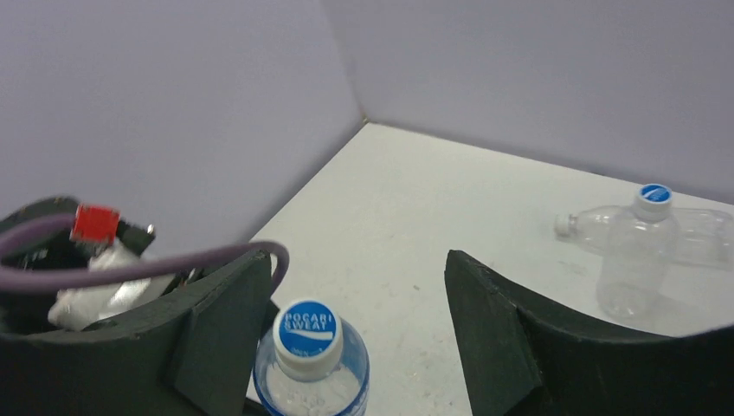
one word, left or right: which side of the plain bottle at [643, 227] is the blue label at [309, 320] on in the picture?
left

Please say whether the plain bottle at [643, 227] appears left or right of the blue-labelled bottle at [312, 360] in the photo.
right

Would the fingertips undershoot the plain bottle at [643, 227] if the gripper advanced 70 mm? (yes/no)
yes

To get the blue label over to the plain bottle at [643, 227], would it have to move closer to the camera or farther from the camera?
farther

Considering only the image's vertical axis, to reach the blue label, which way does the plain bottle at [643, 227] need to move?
down

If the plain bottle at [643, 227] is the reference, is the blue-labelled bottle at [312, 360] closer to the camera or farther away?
closer

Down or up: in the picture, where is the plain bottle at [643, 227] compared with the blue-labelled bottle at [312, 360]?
up

